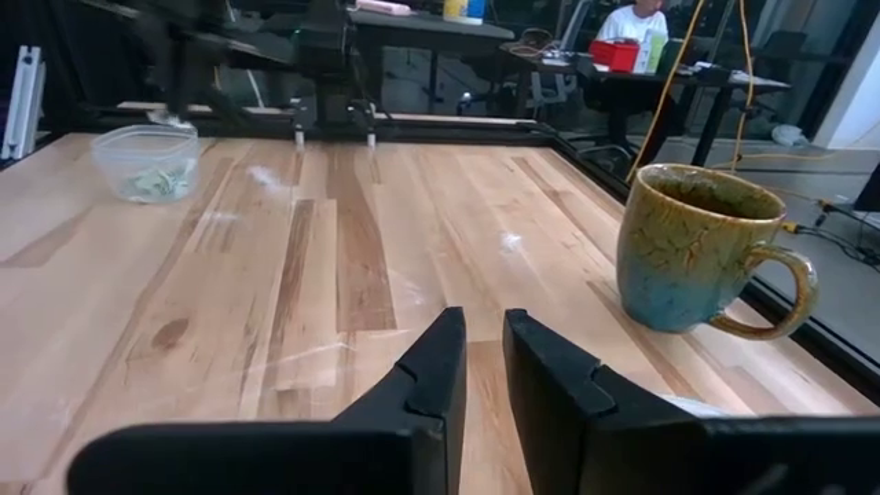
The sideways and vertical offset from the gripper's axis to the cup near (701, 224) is 155 millimetres to the right and 30 millimetres down.
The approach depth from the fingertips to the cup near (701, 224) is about 180 millimetres.
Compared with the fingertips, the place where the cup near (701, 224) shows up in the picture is higher.
